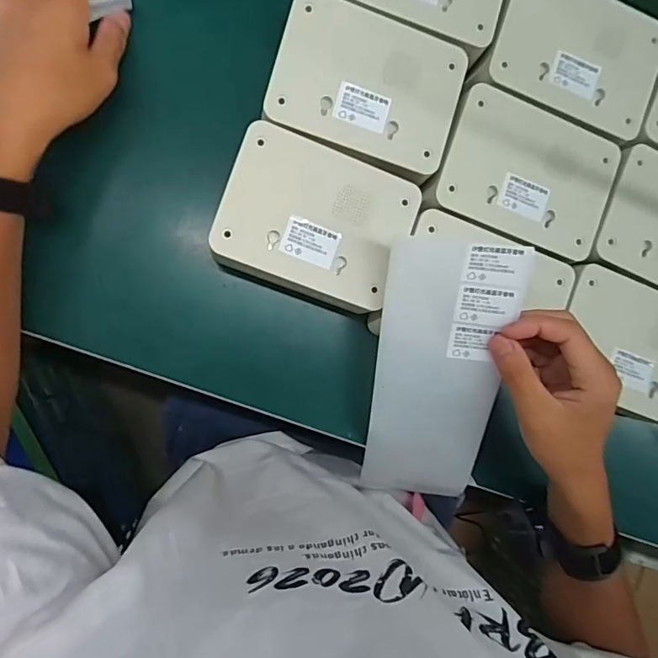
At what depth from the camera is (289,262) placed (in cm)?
36.0

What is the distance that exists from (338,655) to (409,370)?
0.728 feet

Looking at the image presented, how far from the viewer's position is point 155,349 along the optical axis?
394 mm

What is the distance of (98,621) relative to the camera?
0.808ft

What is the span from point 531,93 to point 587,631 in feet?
1.453

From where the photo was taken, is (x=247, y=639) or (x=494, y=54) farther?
(x=494, y=54)

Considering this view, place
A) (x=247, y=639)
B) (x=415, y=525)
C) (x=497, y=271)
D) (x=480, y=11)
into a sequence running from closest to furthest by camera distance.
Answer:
(x=247, y=639) < (x=497, y=271) < (x=480, y=11) < (x=415, y=525)

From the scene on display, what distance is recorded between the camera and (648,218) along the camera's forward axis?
0.396 m

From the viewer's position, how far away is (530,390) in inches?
13.08

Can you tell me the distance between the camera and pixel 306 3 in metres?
0.353

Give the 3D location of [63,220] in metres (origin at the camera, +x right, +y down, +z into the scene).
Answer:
(-0.203, -0.083, 0.371)

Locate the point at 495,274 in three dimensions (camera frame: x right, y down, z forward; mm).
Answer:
(114, -37, 331)

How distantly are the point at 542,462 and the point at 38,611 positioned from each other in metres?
0.316

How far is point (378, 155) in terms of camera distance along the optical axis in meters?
0.364

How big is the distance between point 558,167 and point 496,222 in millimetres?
71

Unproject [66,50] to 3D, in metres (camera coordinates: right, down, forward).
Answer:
(-0.176, -0.186, 0.324)

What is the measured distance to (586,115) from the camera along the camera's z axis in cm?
39.5

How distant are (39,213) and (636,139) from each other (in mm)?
473

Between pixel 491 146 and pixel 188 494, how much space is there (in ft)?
1.213

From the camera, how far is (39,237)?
1.213ft

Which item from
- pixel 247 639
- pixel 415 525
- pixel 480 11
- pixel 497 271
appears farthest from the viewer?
pixel 415 525

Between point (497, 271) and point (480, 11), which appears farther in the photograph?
point (480, 11)
